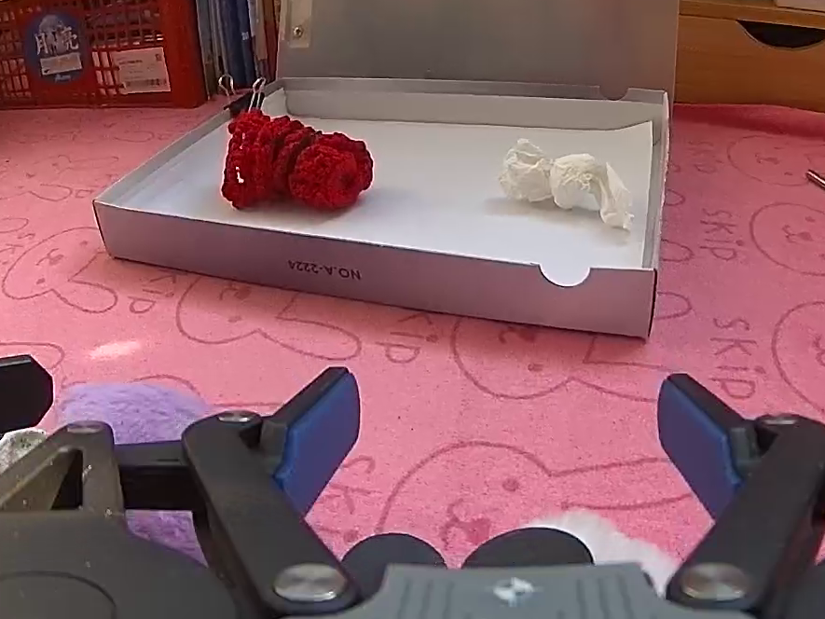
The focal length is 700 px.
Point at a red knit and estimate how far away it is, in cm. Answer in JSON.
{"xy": [277, 158], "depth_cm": 37.8}
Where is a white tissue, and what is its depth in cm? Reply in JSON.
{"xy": [577, 180], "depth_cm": 37.0}
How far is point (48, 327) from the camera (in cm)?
29.3
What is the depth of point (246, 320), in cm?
30.4
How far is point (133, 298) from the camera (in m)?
0.317
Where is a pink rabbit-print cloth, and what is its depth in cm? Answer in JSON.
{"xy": [784, 301], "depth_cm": 31.5}
